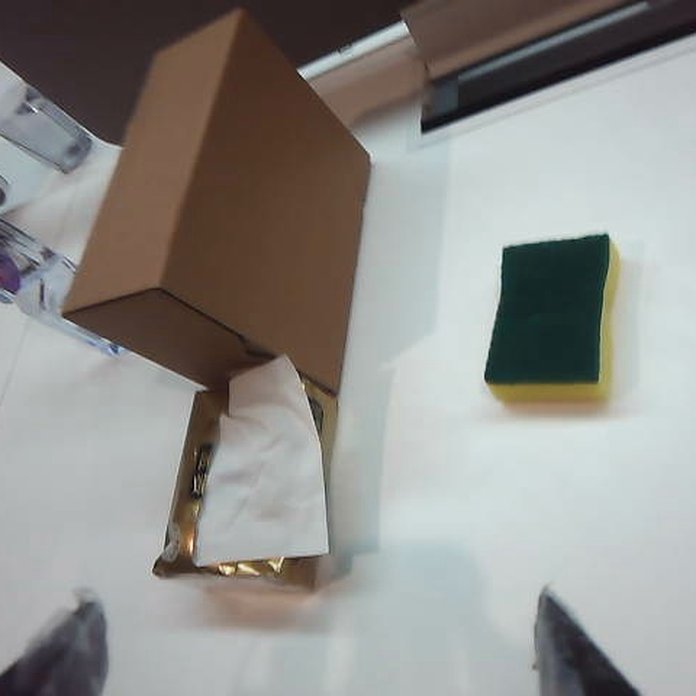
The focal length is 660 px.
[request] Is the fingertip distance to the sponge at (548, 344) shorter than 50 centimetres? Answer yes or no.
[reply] yes
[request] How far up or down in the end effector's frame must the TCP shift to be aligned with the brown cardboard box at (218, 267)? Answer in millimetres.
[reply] down: 91 millimetres
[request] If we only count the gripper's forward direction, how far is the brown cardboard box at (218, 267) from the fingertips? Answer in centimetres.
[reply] roughly 31.0 centimetres
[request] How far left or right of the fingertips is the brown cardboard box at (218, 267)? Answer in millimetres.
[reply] left: 101 millimetres
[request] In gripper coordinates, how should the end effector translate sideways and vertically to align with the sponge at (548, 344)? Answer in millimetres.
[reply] right: 102 millimetres and down: 126 millimetres
